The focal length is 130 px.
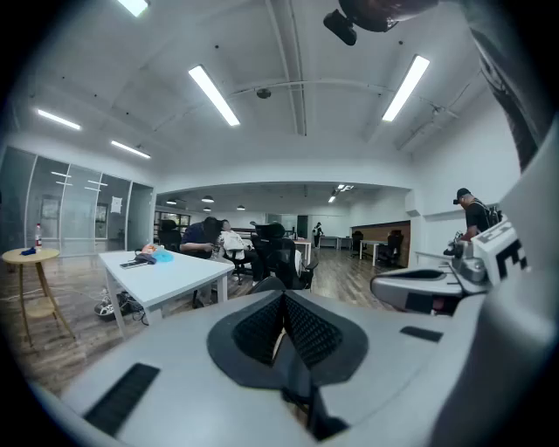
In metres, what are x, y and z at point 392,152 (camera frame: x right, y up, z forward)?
(2.867, 1.869, 2.519)

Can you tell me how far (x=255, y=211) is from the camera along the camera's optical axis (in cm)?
543.5

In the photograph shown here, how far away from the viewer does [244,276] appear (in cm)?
268.9

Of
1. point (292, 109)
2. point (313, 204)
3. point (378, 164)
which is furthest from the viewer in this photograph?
point (313, 204)

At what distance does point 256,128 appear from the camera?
10.061 feet

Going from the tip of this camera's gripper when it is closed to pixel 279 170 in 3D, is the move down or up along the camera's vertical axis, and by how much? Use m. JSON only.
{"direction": "up", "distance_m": 1.402}

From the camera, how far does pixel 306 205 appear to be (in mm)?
5278

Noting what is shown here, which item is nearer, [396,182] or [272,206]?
[396,182]

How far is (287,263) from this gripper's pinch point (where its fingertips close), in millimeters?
1159

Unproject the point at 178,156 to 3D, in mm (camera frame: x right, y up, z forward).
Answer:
(-3681, 2477, 3752)

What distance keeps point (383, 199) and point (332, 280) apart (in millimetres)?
3606

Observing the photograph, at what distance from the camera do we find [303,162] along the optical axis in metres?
3.00

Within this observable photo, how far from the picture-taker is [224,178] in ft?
11.18

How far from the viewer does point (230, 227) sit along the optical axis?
2.65m

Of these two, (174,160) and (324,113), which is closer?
(324,113)

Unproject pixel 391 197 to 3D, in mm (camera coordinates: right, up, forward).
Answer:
(3595, 888, 3489)

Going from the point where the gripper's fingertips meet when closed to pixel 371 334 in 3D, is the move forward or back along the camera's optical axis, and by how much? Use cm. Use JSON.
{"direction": "back", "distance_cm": 6.2}

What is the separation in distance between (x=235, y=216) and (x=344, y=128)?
5023 mm

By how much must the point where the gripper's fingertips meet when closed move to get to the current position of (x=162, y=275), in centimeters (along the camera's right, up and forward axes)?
(-60.9, -20.5, 40.7)

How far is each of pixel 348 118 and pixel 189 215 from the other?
6308mm

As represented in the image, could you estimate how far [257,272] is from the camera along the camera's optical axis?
2.19 metres

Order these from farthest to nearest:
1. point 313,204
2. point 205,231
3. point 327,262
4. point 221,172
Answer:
point 313,204
point 327,262
point 221,172
point 205,231

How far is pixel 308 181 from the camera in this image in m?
2.96

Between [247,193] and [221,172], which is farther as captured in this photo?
[247,193]

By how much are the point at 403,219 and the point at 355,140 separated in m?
2.57

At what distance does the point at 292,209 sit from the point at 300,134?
9.493 ft

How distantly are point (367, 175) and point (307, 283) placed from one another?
111.58 inches
